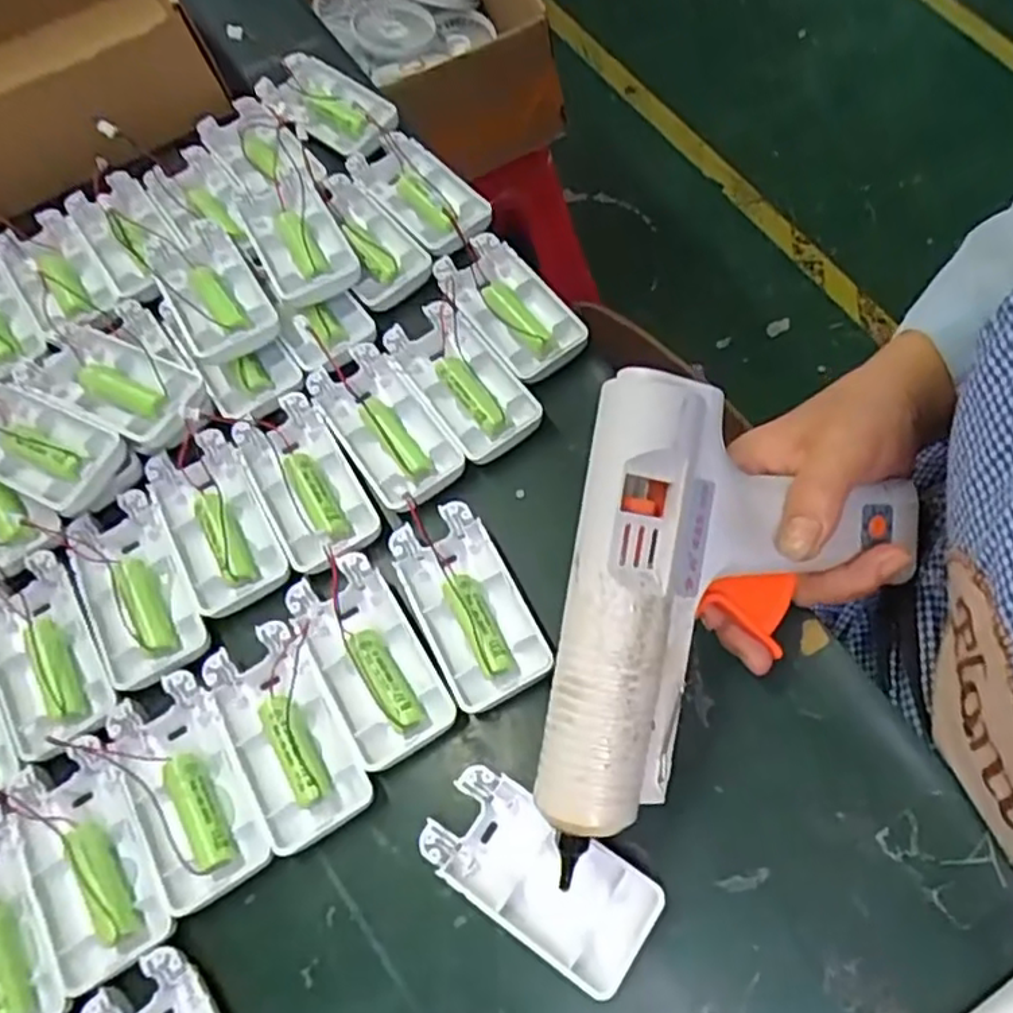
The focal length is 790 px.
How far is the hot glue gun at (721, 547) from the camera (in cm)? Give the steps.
Opposite edges: (668, 371), (587, 840)
Real span ~ 19.8 cm
Span in the image = sqrt((668 - 587)**2 + (840 - 371)**2) = 476 px
Depth = focal length * real span / span in the image = 790 * 19.8 / 476 = 32.9 cm
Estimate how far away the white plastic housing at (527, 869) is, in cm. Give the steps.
Opposite edges: (427, 819), (631, 966)
Real span ~ 10.1 cm
Span in the image = sqrt((631 - 427)**2 + (966 - 819)**2) = 251 px
Depth = focal length * real span / span in the image = 790 * 10.1 / 251 = 31.8 cm
